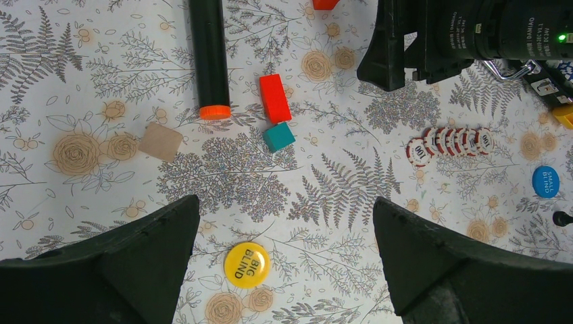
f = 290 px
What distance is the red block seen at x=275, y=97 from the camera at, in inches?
~12.9 in

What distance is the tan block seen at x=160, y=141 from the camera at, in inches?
~11.9 in

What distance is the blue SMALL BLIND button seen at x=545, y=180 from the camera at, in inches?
~17.6 in

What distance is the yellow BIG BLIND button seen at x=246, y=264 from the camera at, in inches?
~12.5 in

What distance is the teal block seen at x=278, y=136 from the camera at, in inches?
~12.5 in

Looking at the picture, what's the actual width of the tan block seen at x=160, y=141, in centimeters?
~3.6 cm

